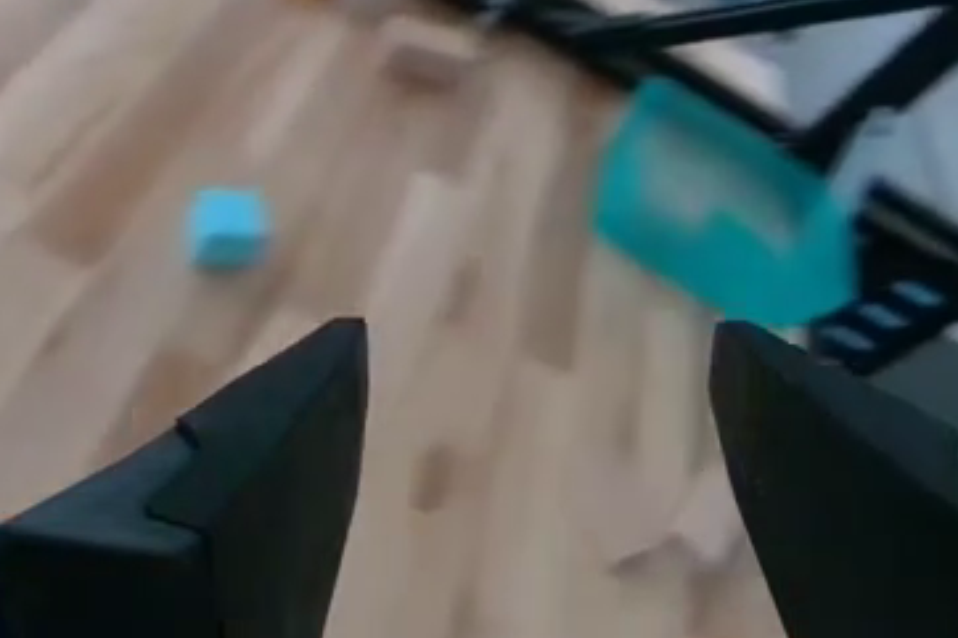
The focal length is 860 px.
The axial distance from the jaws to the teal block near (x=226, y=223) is 30.9 cm.
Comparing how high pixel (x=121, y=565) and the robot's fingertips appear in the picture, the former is lower.
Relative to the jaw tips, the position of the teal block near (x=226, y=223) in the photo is higher.
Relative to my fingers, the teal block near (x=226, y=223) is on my left.
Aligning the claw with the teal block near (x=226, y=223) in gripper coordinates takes 13.8 cm to the left and 9.7 cm down.
